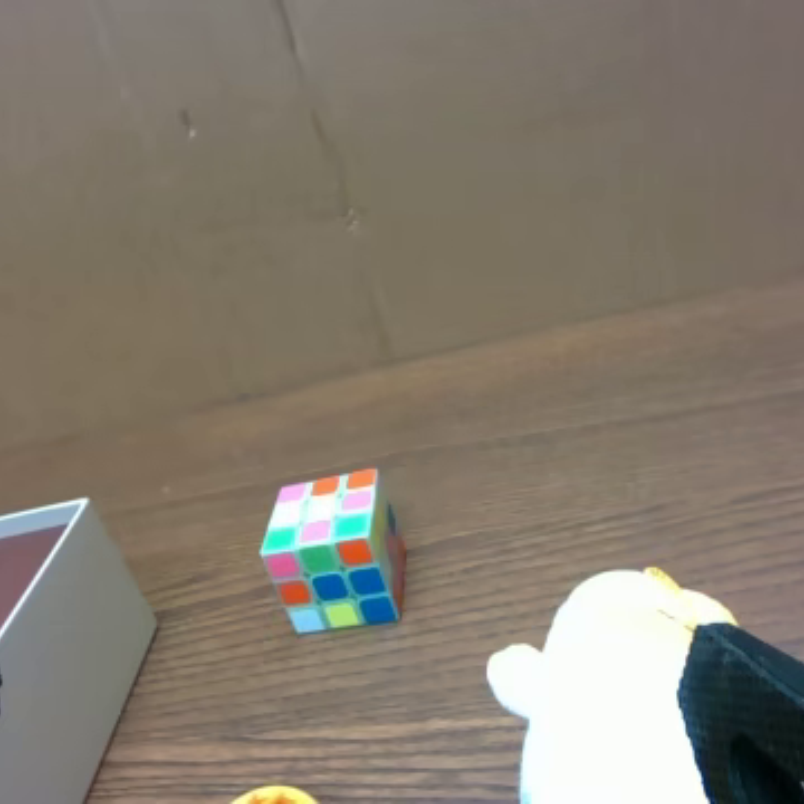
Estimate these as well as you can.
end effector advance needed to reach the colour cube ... 210 millimeters.
